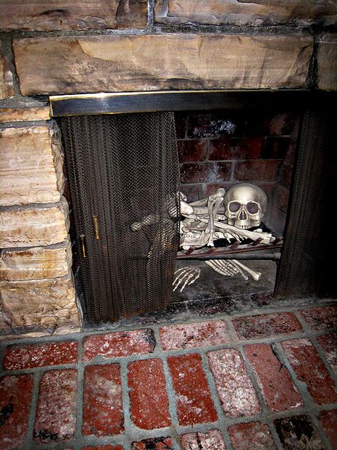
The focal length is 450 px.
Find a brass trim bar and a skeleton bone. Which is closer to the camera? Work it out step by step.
Brass trim bar: pixel (184, 100), depth: about 120.5 cm
Skeleton bone: pixel (243, 232), depth: about 169.9 cm
Depths: 120.5 < 169.9
Closer to the camera: brass trim bar
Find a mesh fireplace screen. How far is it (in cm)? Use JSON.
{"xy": [123, 209], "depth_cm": 134.7}
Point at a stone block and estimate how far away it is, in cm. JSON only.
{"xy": [161, 63], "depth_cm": 115.7}
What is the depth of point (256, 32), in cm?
118.5
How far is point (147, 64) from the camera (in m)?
1.153
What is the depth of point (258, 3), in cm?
114.6
